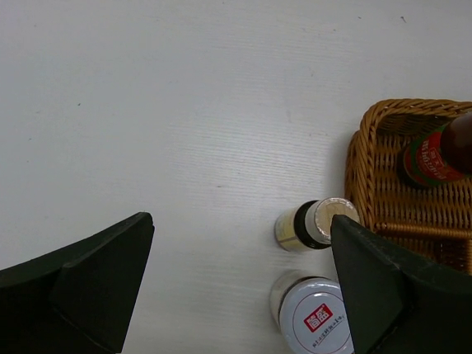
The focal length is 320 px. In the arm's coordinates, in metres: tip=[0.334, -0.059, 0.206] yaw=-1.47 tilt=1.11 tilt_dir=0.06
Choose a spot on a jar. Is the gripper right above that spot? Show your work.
Jar: pixel (308, 309)
Going straight down, the gripper lands at: (233, 242)
Gap right in the image ≈ 0.054 m
Gap up in the image ≈ -0.054 m
Image right, in the arm's axes = (cos(yaw), sin(yaw)) = (cos(-1.47), sin(-1.47)) = (0.101, -0.995)
Image up, in the arm's axes = (-sin(yaw), cos(yaw)) = (0.995, 0.101)
Move = gap right × image right + gap up × image up = 0.054 × (0.101, -0.995) + (-0.054) × (0.995, 0.101) = (-0.048, -0.059) m
Goal = tip + move = (0.334, -0.059) + (-0.048, -0.059) = (0.286, -0.118) m
Length of the move = √((-0.048)² + (-0.059)²) = 0.076 m
Lined up (within 0.02 m)? 0.076 ≥ 0.02, so no
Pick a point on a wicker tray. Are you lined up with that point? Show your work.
Wicker tray: pixel (443, 231)
Going straight down, the gripper lands at: (233, 242)
Gap right in the image ≈ 0.186 m
Gap up in the image ≈ 0.006 m
Image right, in the arm's axes = (cos(yaw), sin(yaw)) = (cos(-1.47), sin(-1.47)) = (0.101, -0.995)
Image up, in the arm's axes = (-sin(yaw), cos(yaw)) = (0.995, 0.101)
Move = gap right × image right + gap up × image up = 0.186 × (0.101, -0.995) + 0.006 × (0.995, 0.101) = (0.025, -0.184) m
Goal = tip + move = (0.334, -0.059) + (0.025, -0.184) = (0.359, -0.243) m
Length of the move = √(0.025² + (-0.184)²) = 0.186 m
Lined up (within 0.02 m)? 0.186 ≥ 0.02, so no
